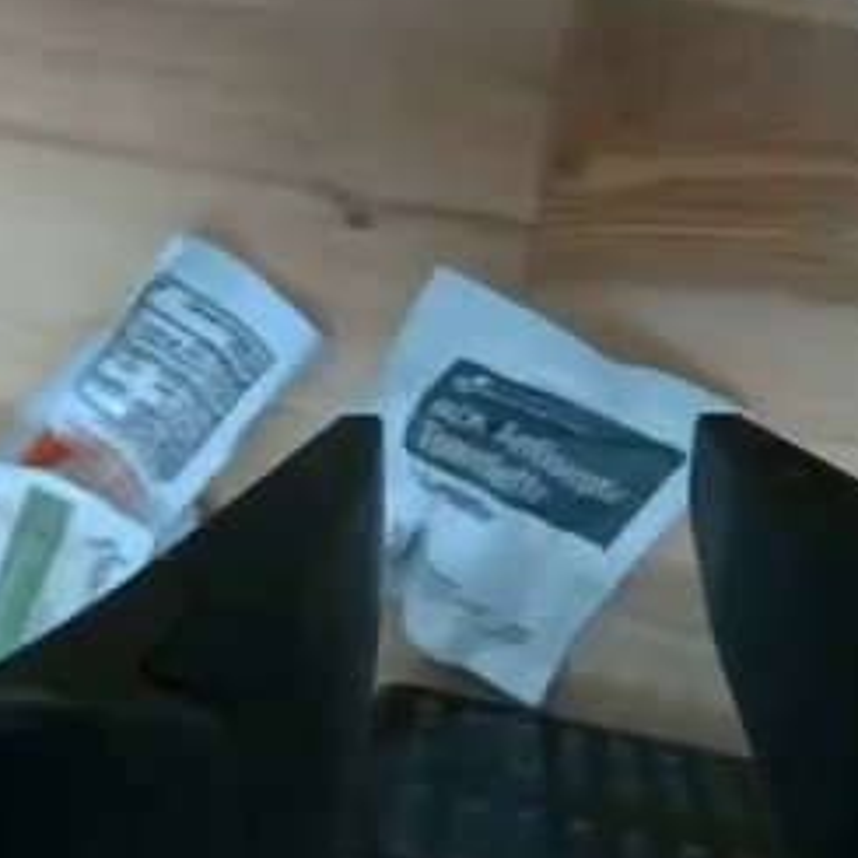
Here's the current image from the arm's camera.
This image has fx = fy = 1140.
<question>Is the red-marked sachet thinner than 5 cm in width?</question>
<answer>yes</answer>
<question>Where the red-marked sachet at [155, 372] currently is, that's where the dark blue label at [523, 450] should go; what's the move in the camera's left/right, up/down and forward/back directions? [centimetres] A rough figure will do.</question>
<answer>left: 5 / up: 1 / forward: 0</answer>
